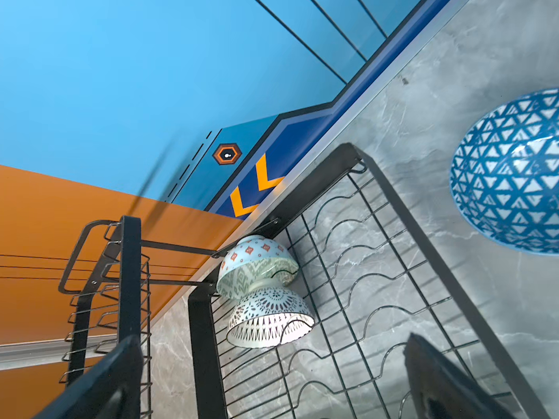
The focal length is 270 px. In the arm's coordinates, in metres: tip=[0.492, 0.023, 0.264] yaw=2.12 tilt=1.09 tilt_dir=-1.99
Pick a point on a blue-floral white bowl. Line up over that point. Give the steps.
Blue-floral white bowl: pixel (556, 176)
Going straight down, the gripper lands at: (460, 319)
Error right in the image ≈ 0.093 m
Error up in the image ≈ 0.106 m
Image right, in the arm's axes = (cos(yaw), sin(yaw)) = (cos(2.12), sin(2.12)) = (-0.522, 0.853)
Image up, in the arm's axes = (-sin(yaw), cos(yaw)) = (-0.853, -0.522)
Move = error right × image right + error up × image up = 0.093 × (-0.522, 0.853) + 0.106 × (-0.853, -0.522) = (-0.139, 0.024) m
New position = tip + move = (0.492, 0.023) + (-0.139, 0.024) = (0.353, 0.047) m
Length of the move = √((-0.139)² + 0.024²) = 0.141 m
Lined up before the move (within 0.02 m)? 0.141 ≥ 0.02, so no
